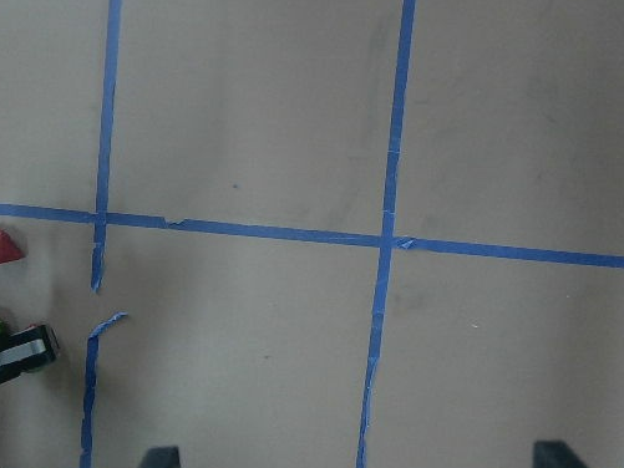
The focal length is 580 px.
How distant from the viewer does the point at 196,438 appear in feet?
1.65

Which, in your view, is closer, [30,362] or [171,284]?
[30,362]

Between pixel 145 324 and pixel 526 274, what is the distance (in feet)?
1.08

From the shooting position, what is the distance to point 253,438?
0.50 meters

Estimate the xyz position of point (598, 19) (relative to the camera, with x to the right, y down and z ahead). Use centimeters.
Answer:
(23.6, -17.7, 48.0)

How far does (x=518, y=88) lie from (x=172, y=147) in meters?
0.29

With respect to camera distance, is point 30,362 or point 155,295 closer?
point 30,362

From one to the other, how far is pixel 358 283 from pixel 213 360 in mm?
142

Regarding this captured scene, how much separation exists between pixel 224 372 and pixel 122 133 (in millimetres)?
221

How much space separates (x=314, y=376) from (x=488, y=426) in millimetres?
159

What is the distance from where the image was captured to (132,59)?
482 mm

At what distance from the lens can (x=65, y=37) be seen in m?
0.48

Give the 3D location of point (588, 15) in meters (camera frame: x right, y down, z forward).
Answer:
(0.227, -0.180, 0.480)

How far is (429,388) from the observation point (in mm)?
499

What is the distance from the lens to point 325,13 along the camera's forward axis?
480 millimetres

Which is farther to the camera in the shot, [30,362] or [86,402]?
[86,402]

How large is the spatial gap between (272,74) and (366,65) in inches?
3.10

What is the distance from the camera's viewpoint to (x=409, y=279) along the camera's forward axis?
494mm

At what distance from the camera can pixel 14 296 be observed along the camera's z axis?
494mm

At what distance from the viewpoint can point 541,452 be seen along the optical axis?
0.458ft

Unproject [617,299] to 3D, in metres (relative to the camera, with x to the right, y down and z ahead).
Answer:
(0.262, 0.056, 0.495)
